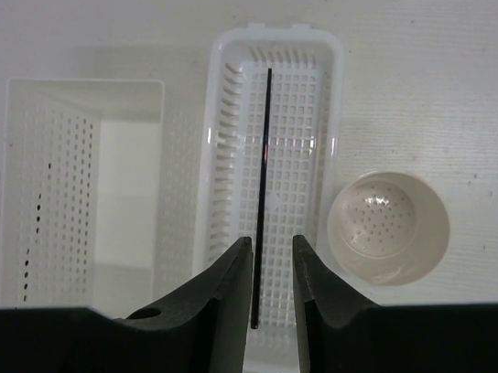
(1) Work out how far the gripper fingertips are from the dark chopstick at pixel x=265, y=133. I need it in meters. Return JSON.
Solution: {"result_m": 0.179}
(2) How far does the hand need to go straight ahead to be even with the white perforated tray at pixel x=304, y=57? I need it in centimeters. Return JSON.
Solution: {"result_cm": 19.9}
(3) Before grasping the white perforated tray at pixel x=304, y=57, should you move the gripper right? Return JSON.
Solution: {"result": true}
